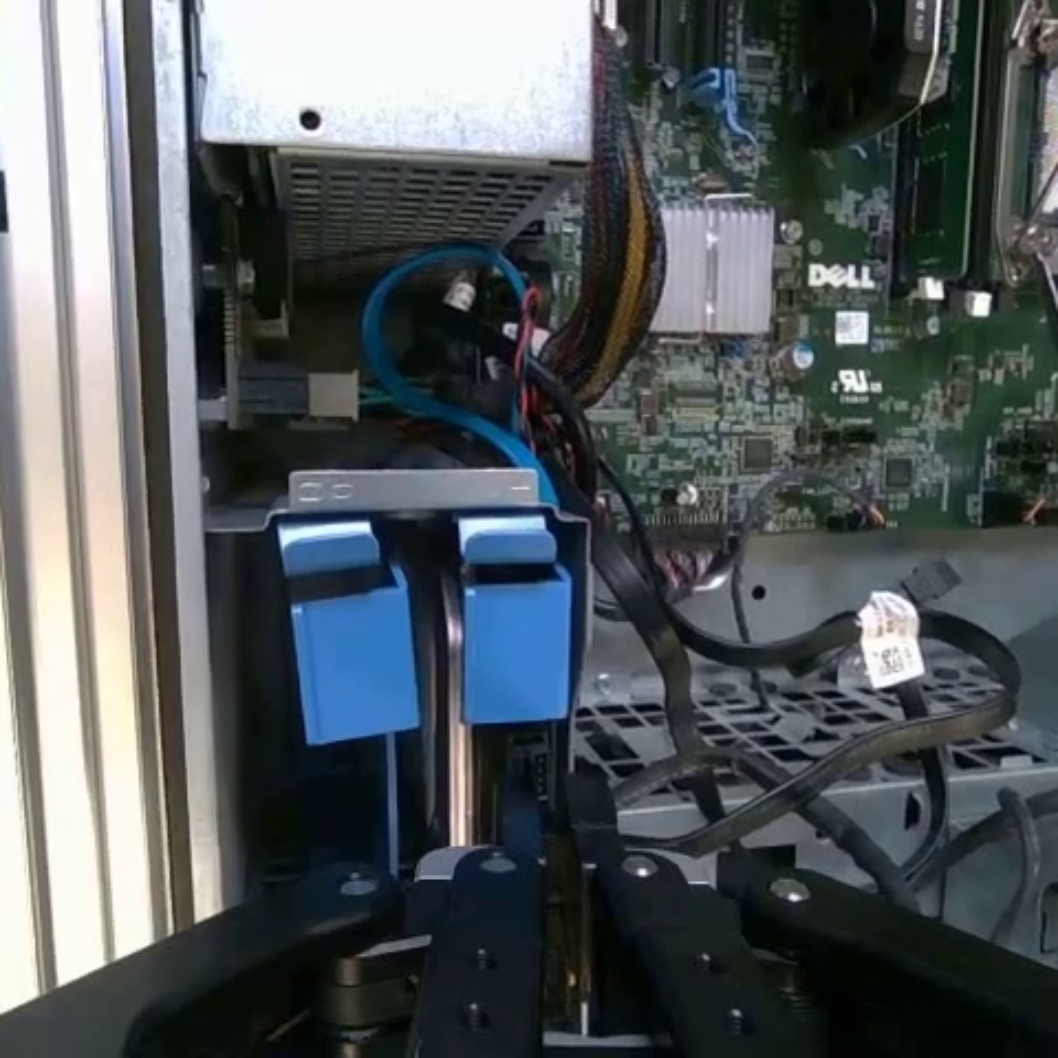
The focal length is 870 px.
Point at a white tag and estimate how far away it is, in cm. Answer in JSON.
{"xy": [889, 622], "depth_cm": 19.5}
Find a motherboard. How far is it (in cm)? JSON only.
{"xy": [865, 342], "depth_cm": 31.4}
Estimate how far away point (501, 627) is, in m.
0.159
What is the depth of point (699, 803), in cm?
23.5
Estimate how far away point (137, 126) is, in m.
0.127
